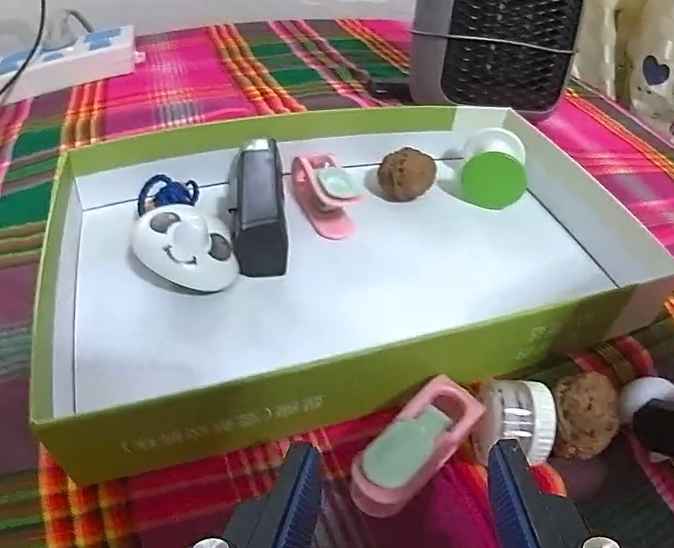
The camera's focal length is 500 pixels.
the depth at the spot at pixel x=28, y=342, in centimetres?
16.6 cm.
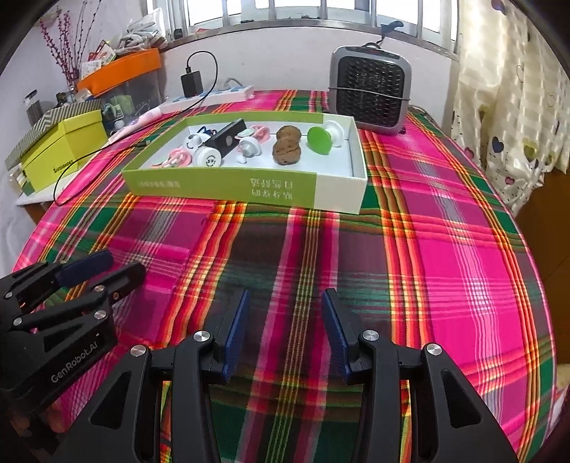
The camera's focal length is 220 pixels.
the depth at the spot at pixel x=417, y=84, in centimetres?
42.6 cm.
